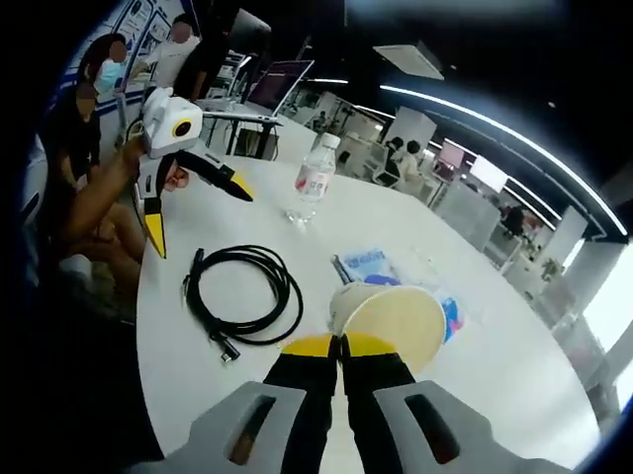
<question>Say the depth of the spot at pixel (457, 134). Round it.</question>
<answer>Looks like 373 cm.</answer>
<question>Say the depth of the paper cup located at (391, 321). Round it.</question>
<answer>Looks like 11 cm.</answer>
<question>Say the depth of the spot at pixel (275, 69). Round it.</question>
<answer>Looks like 63 cm.</answer>
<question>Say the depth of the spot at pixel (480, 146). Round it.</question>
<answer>Looks like 350 cm.</answer>
